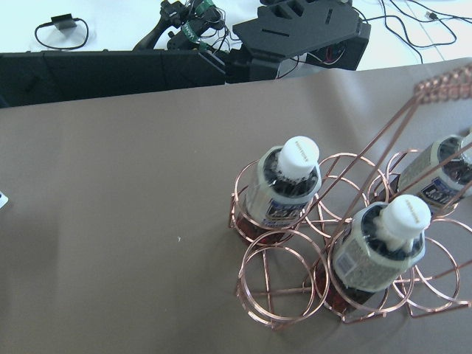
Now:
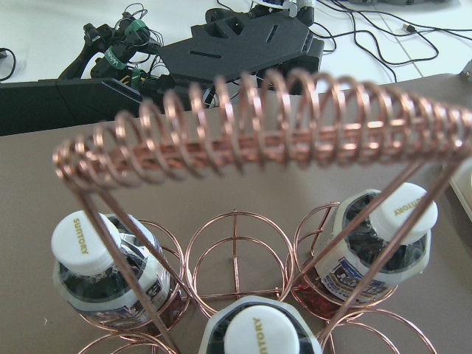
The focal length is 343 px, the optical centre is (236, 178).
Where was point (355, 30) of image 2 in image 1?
[386, 15]
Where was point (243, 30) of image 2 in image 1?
[304, 12]
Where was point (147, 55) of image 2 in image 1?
[215, 31]
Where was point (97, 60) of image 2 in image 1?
[170, 33]
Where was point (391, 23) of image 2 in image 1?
[416, 10]
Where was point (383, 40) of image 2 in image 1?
[410, 25]
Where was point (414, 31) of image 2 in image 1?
[435, 18]
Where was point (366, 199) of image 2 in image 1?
[452, 140]
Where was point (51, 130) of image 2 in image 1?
[153, 93]
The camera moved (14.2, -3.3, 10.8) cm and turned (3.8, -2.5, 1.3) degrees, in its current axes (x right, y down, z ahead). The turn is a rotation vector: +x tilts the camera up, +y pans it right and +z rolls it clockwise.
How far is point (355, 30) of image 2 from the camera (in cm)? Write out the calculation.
Match in image 1: (386, 15)
Lens distortion: small
Without the rotation = (386, 15) rotated by (-3.8, 2.5, -1.3) degrees = (396, 36)
Shift in x = 396 − 355 = 41 px
Pixels from centre = 396 − 236 = 160 px
Depth = (focal length × move right − pixels from centre × move ahead) ÷ shift = (343 × 14.2 − 160 × 10.8) ÷ 41 = (4870.6 − 1728) ÷ 41 = 3142.6 ÷ 41 = 76.6 cm
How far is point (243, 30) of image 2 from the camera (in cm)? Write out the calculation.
Match in image 1: (304, 12)
Lens distortion: small
Without the rotation = (304, 12) rotated by (-3.8, 2.5, -1.3) degrees = (314, 36)
Shift in x = 314 − 243 = 71 px
Pixels from centre = 314 − 236 = 78 px
Depth = (focal length × move right − pixels from centre × move ahead) ÷ shift = (343 × 14.2 − 78 × 10.8) ÷ 71 = (4870.6 − 842.4) ÷ 71 = 4028.2 ÷ 71 = 56.7 cm
